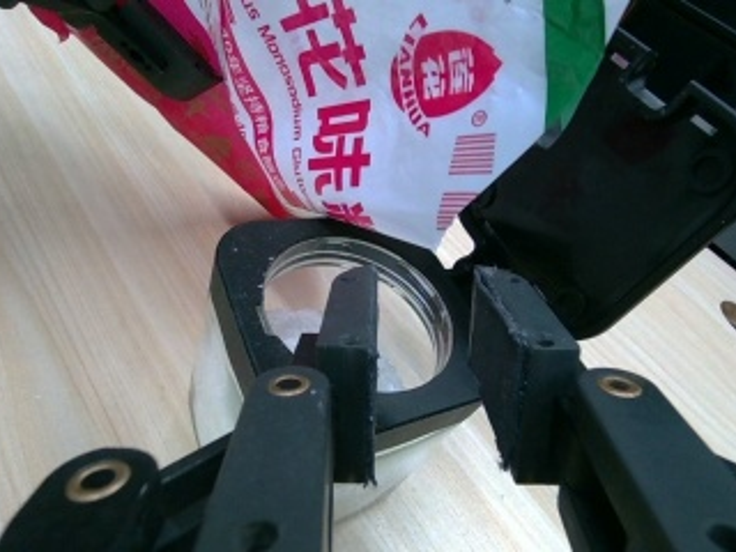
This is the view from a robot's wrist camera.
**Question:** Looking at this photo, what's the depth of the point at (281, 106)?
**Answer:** approx. 13.8 cm

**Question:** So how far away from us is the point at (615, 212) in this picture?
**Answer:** approx. 13.0 cm

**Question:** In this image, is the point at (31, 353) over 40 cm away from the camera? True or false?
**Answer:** false

